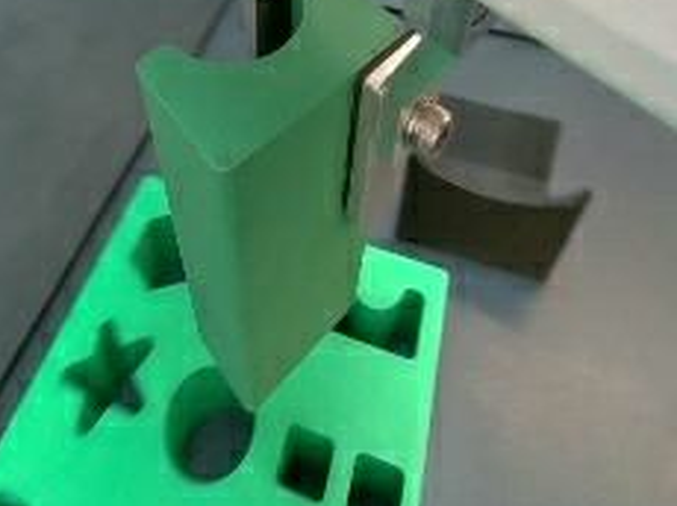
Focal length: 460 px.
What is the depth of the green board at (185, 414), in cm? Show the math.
Physical size ≈ 23.4 cm
Opposite edges: (28, 395), (425, 444)
Size in pixels = √((425 − 28)² + (444 − 395)²) = 400 px
Distance = focal length × physical size / size in pixels = 460 × 23.4 / 400 = 26.9 cm
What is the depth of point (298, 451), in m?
0.280
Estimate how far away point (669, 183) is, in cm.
39.8
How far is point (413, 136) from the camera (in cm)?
12.0
